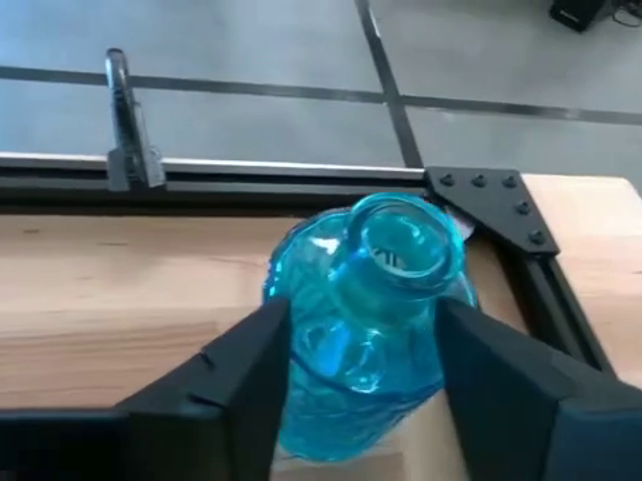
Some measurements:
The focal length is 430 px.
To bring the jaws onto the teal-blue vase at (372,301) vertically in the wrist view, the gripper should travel 0.6 cm up.
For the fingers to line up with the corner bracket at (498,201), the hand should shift 8.7 cm right.
